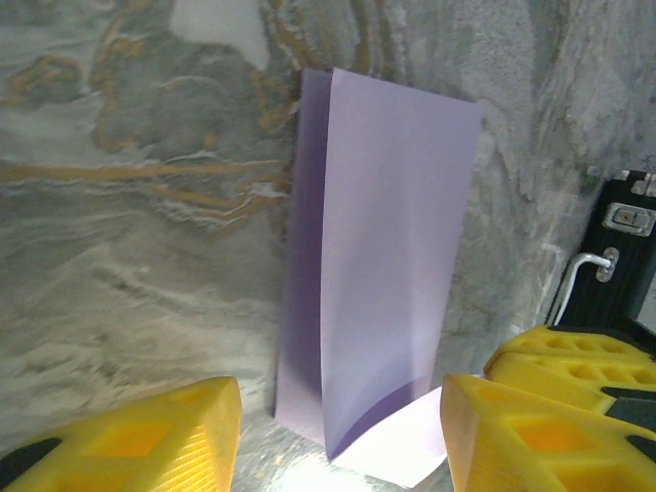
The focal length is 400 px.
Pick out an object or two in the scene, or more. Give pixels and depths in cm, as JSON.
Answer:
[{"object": "black hard case", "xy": [615, 256], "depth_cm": 39.8}]

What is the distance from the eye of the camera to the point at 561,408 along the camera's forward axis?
0.235 ft

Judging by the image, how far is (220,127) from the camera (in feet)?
0.27

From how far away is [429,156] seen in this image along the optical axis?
14.3 centimetres

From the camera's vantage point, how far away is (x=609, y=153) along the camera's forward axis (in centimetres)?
39.8

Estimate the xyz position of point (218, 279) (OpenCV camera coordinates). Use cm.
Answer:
(-2.6, 0.8, 9.3)

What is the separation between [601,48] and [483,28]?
0.598ft

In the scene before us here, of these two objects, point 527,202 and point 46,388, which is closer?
point 46,388

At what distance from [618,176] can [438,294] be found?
35.6 centimetres

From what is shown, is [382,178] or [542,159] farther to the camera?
[542,159]

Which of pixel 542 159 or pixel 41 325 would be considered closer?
pixel 41 325

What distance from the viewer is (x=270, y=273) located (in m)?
0.10

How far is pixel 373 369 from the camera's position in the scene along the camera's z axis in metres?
0.15

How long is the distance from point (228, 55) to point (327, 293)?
0.07 metres

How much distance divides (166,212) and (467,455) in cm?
7.5

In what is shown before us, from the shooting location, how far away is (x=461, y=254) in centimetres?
19.4

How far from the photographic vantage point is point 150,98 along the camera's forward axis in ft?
0.23

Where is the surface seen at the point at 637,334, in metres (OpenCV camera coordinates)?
(0.149, 0.043, 0.195)
